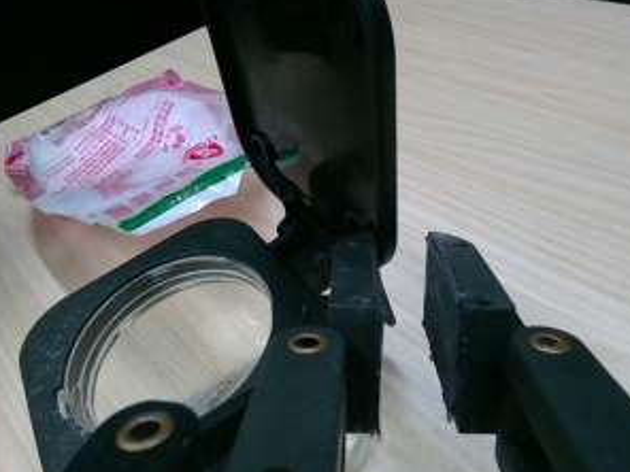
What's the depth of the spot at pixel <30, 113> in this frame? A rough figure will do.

45 cm

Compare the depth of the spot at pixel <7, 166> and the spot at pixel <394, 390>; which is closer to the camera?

the spot at pixel <394, 390>

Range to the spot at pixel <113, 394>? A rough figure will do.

22 cm

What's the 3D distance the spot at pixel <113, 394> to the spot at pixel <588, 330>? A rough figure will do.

21 cm

